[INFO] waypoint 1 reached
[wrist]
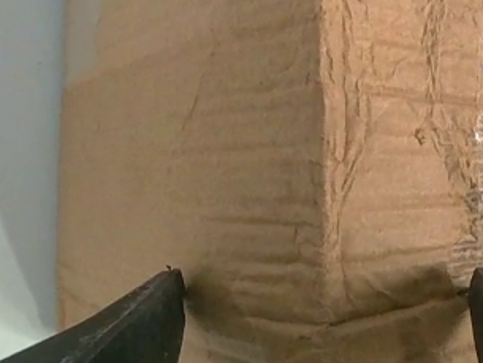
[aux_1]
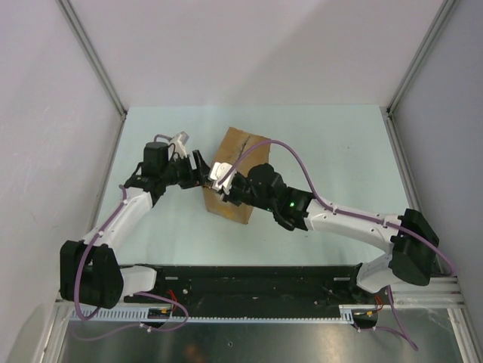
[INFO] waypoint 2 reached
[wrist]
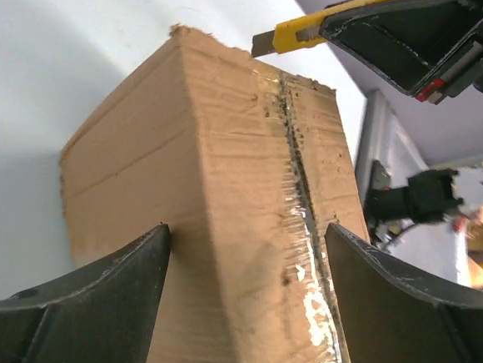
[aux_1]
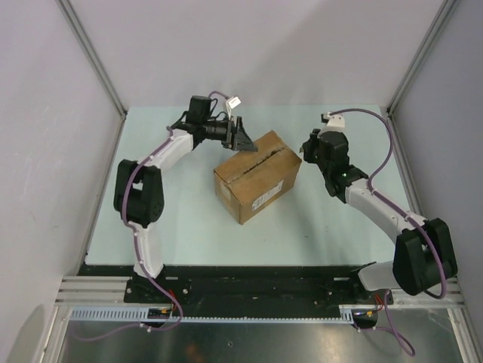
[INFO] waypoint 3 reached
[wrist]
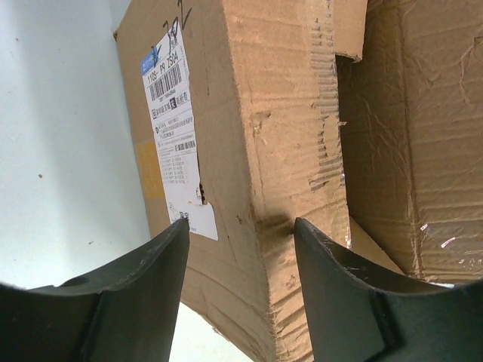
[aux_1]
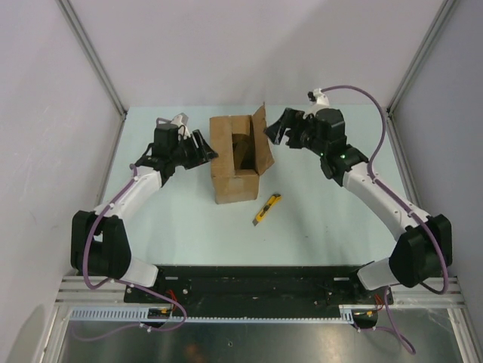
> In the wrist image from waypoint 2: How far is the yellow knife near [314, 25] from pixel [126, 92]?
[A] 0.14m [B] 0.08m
[A] 0.14m
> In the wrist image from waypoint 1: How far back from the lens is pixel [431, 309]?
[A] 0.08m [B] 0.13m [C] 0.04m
[B] 0.13m
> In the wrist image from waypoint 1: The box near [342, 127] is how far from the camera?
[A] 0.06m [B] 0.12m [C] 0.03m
[B] 0.12m
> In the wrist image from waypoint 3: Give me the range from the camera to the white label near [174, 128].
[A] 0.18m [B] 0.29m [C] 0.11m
[A] 0.18m
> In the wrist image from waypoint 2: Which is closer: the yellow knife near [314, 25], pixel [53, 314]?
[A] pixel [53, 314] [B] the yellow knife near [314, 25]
[A] pixel [53, 314]
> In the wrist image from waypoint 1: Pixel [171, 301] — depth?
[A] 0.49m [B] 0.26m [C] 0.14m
[C] 0.14m
